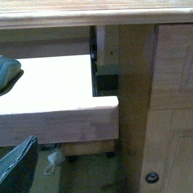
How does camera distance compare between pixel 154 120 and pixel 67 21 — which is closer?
pixel 67 21

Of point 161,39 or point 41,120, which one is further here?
point 161,39

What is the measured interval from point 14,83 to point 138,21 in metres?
0.23

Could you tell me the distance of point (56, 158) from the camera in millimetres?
1060

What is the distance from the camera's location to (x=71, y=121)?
0.23 m

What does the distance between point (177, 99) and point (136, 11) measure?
0.22 m

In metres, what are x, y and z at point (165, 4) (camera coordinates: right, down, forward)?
(0.131, -0.175, 0.407)

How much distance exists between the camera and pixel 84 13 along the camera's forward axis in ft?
1.20

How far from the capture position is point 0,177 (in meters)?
0.07

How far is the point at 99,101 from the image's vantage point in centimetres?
23.6

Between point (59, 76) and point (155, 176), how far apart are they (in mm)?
465

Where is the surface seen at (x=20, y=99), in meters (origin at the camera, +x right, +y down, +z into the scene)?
(-0.093, 0.004, 0.276)

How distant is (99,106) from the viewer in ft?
0.75

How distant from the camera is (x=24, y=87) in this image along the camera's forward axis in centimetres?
30.4

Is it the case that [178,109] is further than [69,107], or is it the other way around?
[178,109]

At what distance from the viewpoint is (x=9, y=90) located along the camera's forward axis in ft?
0.98

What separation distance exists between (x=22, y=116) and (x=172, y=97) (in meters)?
0.35

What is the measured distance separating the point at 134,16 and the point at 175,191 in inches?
22.03

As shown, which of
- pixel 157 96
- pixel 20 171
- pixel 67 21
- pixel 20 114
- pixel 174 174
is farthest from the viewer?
pixel 174 174

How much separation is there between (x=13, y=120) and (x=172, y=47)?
322 mm

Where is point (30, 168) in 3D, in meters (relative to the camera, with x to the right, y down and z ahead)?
(-0.028, 0.030, 0.094)

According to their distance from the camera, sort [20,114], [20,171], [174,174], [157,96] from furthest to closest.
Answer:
1. [174,174]
2. [157,96]
3. [20,114]
4. [20,171]

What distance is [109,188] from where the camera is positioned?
3.011 feet
